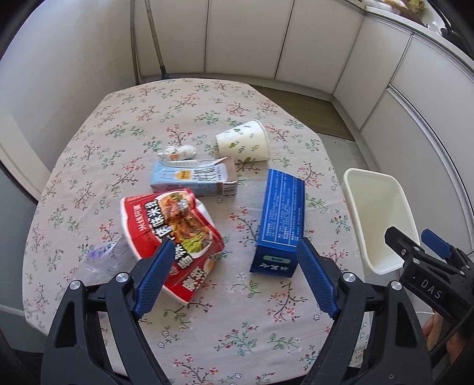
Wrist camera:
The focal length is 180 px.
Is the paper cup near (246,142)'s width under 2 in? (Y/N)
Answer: N.
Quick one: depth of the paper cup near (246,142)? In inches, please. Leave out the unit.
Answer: 11.1
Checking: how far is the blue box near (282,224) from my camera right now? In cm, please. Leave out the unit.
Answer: 21.0
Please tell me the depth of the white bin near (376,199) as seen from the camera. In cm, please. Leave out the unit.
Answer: 39.4
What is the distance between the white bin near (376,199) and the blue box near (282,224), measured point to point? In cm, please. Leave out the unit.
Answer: 37.5
